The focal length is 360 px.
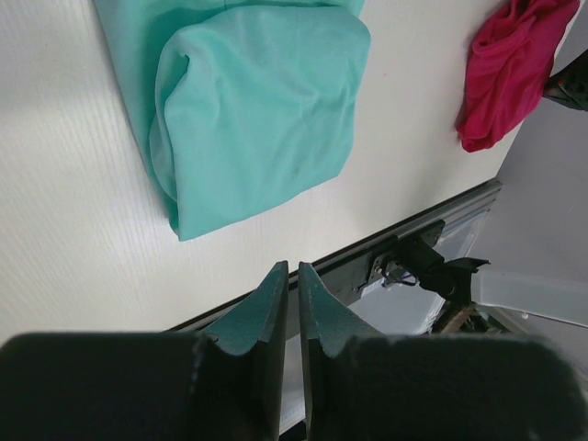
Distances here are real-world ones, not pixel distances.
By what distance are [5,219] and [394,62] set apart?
37.8cm

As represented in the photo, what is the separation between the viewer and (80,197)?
0.890 feet

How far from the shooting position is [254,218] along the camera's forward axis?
0.40 meters

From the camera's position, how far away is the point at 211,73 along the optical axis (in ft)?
0.76

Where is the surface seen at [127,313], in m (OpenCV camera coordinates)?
(-0.174, 0.090, 0.369)

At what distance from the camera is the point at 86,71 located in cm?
22.7

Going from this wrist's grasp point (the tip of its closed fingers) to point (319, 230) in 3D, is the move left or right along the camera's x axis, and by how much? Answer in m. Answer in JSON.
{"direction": "right", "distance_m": 0.032}

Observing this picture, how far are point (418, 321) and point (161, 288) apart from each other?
33.84 inches

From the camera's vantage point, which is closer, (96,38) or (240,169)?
(96,38)

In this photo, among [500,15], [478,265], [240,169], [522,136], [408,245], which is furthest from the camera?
[522,136]

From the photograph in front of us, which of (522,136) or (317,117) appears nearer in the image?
(317,117)

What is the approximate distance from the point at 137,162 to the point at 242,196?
8.7 centimetres

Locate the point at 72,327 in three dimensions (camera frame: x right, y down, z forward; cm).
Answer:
(-21.3, 9.6, 33.8)

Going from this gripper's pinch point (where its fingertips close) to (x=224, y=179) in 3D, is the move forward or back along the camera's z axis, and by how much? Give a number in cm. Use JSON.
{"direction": "forward", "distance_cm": 13.7}

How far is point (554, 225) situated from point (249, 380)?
0.88 metres

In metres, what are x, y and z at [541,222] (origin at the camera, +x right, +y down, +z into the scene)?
(0.528, -0.007, 0.767)

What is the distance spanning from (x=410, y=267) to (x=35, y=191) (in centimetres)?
56.1

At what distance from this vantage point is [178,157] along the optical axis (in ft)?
0.80

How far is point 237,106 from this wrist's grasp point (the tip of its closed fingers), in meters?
0.16

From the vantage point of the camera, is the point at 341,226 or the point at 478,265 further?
the point at 478,265

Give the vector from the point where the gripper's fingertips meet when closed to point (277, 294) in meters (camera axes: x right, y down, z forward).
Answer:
(-0.004, 0.003, -0.045)

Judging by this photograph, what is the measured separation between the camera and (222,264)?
1.349 feet

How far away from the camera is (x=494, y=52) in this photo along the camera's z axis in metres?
0.45

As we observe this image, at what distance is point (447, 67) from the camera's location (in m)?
0.44

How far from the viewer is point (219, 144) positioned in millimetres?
268

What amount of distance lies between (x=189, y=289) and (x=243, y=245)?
7.7cm

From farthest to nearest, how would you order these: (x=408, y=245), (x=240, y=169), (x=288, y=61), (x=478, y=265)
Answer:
1. (x=408, y=245)
2. (x=478, y=265)
3. (x=240, y=169)
4. (x=288, y=61)
